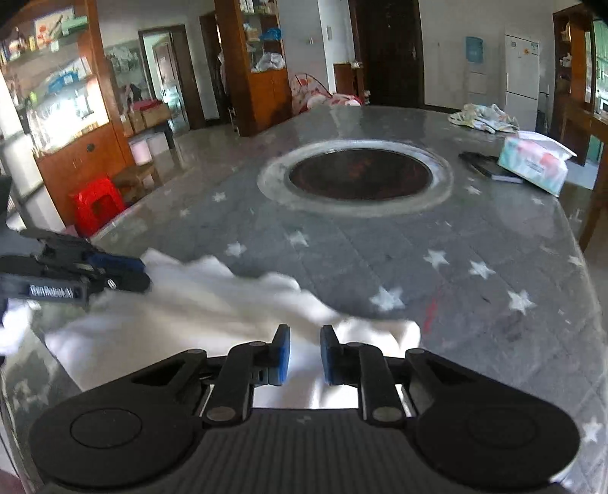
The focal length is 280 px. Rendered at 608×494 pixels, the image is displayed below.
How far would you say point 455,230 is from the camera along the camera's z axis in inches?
11.10

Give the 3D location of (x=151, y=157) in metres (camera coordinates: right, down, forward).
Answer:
(-2.150, -1.496, 3.379)

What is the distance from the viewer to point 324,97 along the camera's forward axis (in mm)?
2985

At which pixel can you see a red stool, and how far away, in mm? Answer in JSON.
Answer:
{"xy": [97, 205], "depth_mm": 1455}

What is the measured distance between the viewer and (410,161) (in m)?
0.448

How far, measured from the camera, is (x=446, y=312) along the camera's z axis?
0.203m

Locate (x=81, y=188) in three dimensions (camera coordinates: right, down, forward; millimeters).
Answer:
(-1476, -497, 1403)

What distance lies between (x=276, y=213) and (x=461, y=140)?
1.591 ft

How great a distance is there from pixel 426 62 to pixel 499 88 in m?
1.122

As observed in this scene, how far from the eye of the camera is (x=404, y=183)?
382mm

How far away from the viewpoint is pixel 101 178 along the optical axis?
4.744 feet

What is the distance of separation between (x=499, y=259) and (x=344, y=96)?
3155mm

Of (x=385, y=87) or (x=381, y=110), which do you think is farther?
(x=385, y=87)

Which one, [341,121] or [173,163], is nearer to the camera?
[341,121]

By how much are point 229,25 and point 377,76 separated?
238.4cm

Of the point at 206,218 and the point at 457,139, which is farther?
the point at 457,139

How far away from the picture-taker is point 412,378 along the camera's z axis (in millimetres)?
75

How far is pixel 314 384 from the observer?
0.472 ft
